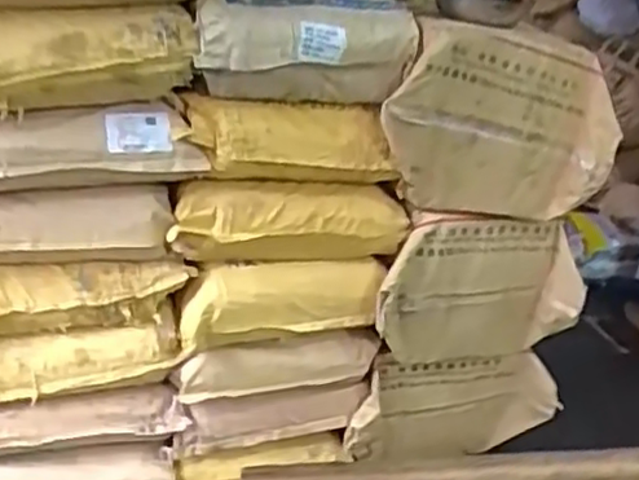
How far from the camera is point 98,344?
1.352 m

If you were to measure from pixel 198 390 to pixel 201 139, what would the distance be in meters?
0.451

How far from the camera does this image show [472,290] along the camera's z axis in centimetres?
149.1

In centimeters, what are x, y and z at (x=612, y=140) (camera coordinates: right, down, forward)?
(51.6, -17.5, 138.8)

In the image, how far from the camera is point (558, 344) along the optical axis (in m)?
2.493

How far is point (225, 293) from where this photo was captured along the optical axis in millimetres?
1395

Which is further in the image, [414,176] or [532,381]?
[532,381]

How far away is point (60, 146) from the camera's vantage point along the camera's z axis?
1.228 meters

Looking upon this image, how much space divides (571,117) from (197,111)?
2.196ft

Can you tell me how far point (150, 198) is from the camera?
1.339m

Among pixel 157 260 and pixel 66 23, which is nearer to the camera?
pixel 66 23

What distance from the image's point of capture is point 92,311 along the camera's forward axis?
52.53 inches

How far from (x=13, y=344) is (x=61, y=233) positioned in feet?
0.736

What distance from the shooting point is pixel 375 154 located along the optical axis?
4.538ft

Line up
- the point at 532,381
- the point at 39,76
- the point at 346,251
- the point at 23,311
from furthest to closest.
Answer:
the point at 532,381 > the point at 346,251 > the point at 23,311 > the point at 39,76

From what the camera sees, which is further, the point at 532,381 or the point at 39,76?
the point at 532,381

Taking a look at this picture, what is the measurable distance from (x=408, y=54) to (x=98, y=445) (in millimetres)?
897

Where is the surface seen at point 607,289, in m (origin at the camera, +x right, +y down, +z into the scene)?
(0.936, 0.160, 2.550)

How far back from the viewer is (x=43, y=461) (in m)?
1.390

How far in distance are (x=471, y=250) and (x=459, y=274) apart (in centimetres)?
5.4

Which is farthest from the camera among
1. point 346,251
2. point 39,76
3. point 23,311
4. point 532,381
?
point 532,381

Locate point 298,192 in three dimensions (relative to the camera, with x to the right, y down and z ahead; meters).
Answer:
(-0.039, -0.088, 1.423)

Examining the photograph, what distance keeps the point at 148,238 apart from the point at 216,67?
0.313 metres
